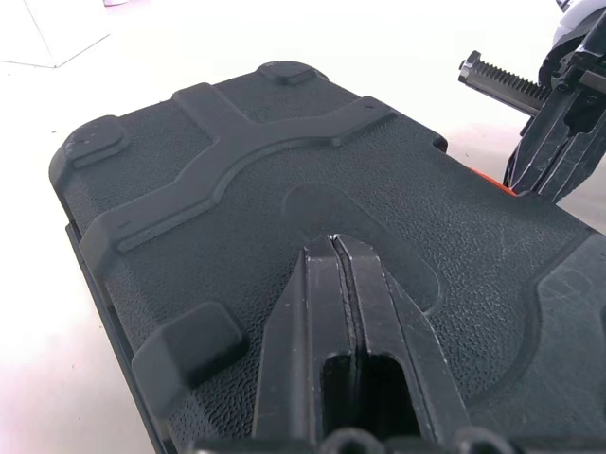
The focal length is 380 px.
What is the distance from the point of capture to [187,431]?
0.084 m

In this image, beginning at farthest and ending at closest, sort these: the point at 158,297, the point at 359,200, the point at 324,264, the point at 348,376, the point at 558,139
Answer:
the point at 558,139, the point at 359,200, the point at 158,297, the point at 324,264, the point at 348,376

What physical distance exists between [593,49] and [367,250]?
0.137m

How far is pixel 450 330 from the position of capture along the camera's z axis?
0.096 meters

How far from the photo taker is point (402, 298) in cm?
7.2

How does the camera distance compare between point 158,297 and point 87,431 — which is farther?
point 87,431

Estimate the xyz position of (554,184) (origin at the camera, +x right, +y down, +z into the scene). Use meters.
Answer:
(0.105, -0.018, 0.153)

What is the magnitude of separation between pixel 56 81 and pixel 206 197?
0.943 ft

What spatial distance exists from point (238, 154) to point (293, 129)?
2.6cm

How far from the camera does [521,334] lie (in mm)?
97

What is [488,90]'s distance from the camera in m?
0.190

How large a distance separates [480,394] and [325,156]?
92mm

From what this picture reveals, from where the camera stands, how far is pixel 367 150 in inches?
5.73

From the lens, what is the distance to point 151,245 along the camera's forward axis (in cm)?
11.3

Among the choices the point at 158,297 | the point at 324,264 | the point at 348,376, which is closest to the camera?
the point at 348,376

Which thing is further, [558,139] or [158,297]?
[558,139]

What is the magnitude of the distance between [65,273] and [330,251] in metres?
0.147

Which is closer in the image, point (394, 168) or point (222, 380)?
point (222, 380)

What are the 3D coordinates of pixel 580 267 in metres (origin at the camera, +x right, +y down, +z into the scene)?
(0.084, 0.012, 0.111)

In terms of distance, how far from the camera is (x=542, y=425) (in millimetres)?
82

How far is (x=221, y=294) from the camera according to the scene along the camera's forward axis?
10.2 cm

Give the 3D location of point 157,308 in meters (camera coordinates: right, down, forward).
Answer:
(-0.039, 0.022, 0.101)
